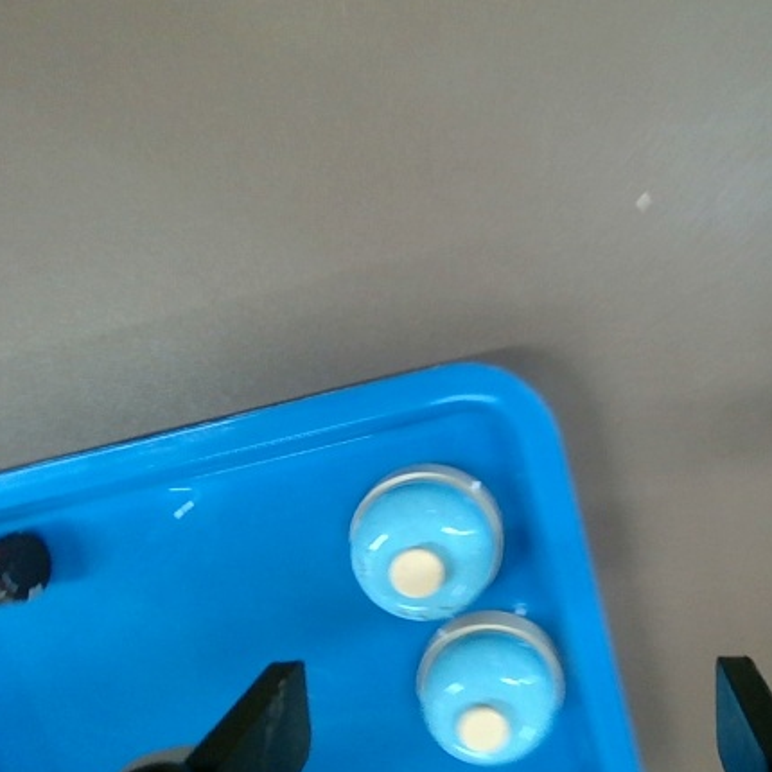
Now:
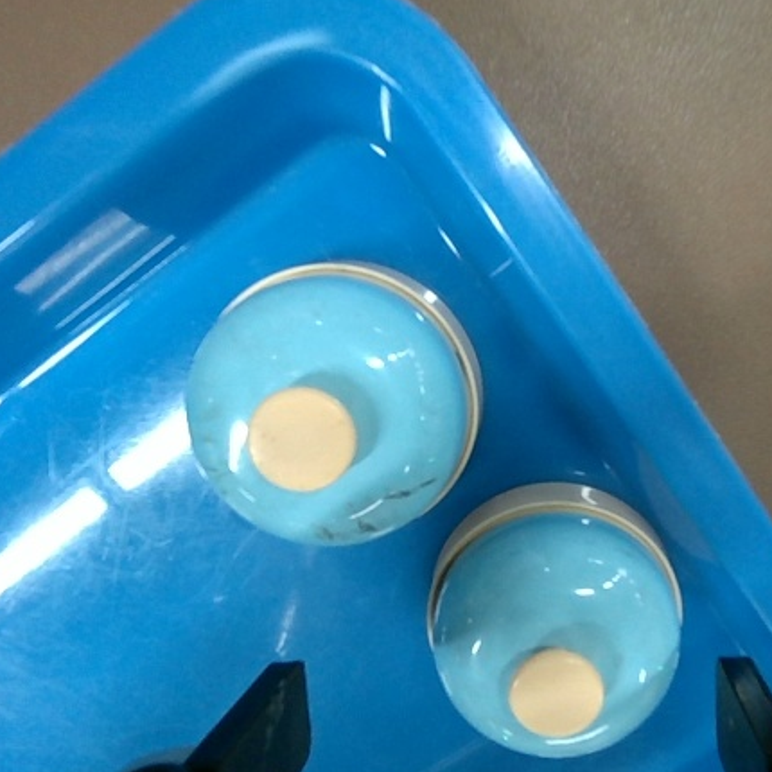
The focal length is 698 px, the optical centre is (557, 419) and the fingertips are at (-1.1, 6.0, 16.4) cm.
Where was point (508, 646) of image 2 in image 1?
[465, 698]
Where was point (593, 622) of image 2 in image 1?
[512, 699]
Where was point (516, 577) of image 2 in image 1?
[479, 663]
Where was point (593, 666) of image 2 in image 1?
[505, 721]
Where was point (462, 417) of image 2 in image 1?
[487, 576]
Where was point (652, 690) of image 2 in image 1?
[531, 742]
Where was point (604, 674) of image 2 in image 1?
[509, 727]
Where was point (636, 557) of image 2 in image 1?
[542, 672]
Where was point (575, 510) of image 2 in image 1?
[520, 637]
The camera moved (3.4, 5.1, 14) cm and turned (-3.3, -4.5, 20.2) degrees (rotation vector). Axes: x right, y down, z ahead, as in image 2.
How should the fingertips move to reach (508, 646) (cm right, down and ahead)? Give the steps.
Match in image 1: (465, 698)
Lens distortion: small
Corrected for the turn = (465, 698) rotated by (3.3, 4.5, -20.2) degrees = (613, 657)
Shift in x = 613 - 508 = 105 px
Pixels from centre = 613 - 557 = 56 px
Depth = (focal length × move right - pixels from centre × move ahead) / shift = (698 × 3.4 - 56 × 14) / 105 = (2373.2 - 784) / 105 = 1589.2 / 105 = 15.1 cm
Right of the camera = (x - centre x) × depth / focal length = (508 - 557) × 15.1 / 698 = -1.1 cm
Down from the camera = (y - centre y) × depth / focal length = (646 - 419) × 15.1 / 698 = 4.9 cm
Offset = (right, down, depth) - fingertips = (-1.1, 4.9, 15.1) - (-1.1, 6.0, 16.4) = (0.0, -1.1, -1.3) cm
Between the fingers? maybe
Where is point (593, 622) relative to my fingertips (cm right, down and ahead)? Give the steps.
Match in image 1: (512, 699)
Lens distortion: small
Corrected for the turn = (512, 699) rotated by (3.3, 4.5, -20.2) degrees = (657, 644)
Shift in x = 657 - 593 = 64 px
Pixels from centre = 657 - 557 = 100 px
Depth = (focal length × move right - pixels from centre × move ahead) / shift = (698 × 3.4 - 100 × 14) / 64 = (2373.2 - 1400) / 64 = 973.2 / 64 = 15.2 cm
Right of the camera = (x - centre x) × depth / focal length = (593 - 557) × 15.2 / 698 = 0.8 cm
Down from the camera = (y - centre y) × depth / focal length = (622 - 419) × 15.2 / 698 = 4.4 cm
Offset = (right, down, depth) - fingertips = (0.8, 4.4, 15.2) - (-1.1, 6.0, 16.4) = (1.9, -1.6, -1.2) cm
Between the fingers? maybe
